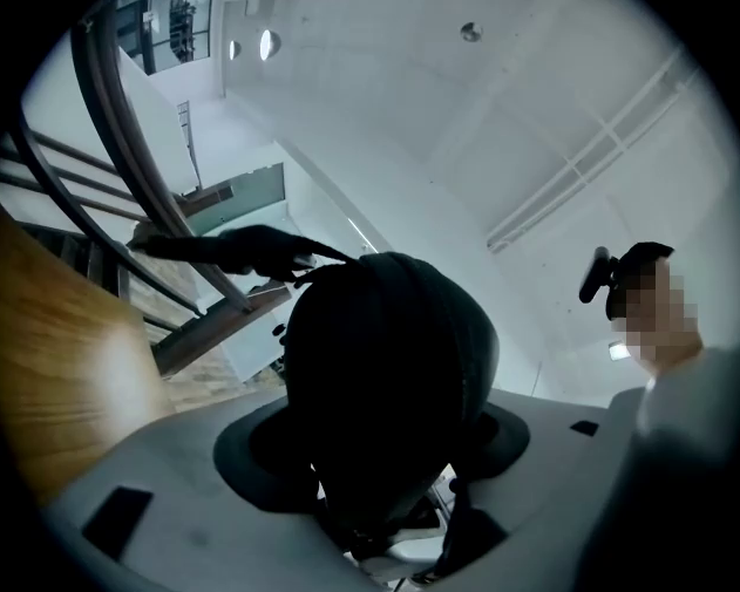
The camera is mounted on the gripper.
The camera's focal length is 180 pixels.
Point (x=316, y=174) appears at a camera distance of one hundred sixty-eight centimetres.
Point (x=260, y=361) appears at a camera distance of two hundred forty-seven centimetres.
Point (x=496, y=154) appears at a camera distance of one hundred forty centimetres.
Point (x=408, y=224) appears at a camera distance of one hundred sixty-one centimetres.
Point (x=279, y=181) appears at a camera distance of two hundred seventy-three centimetres.
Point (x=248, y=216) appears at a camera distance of two hundred eighty-four centimetres.
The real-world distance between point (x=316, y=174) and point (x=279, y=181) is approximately one hundred sixty-nine centimetres.
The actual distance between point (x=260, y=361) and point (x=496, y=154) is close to four hundred twenty-four centimetres.
